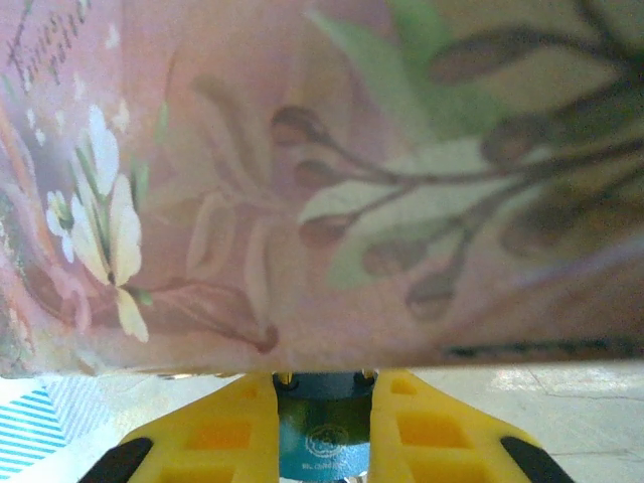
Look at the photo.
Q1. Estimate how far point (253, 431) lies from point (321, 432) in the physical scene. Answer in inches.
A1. 0.9 in.

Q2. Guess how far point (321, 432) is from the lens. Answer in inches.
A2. 3.3 in.

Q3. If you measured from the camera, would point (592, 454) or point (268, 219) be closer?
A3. Point (268, 219).

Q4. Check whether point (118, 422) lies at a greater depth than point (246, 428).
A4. Yes.

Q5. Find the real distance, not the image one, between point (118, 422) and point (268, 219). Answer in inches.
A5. 13.8 in.

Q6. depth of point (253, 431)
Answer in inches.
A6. 2.6 in.

